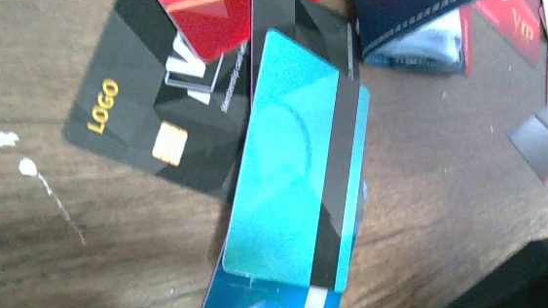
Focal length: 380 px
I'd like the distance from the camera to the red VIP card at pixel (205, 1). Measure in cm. Roughly 12.3 cm.
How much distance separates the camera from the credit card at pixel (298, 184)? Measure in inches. It's about 5.4 in away.
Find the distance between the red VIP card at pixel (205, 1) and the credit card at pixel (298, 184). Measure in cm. I'd say 6.8 cm.
